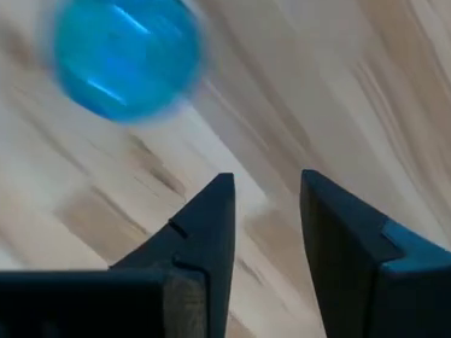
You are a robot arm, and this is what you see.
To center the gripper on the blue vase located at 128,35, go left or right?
left
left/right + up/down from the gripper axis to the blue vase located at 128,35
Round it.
6 centimeters left, 3 centimeters up
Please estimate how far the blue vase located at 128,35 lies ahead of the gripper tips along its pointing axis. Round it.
around 8 centimeters
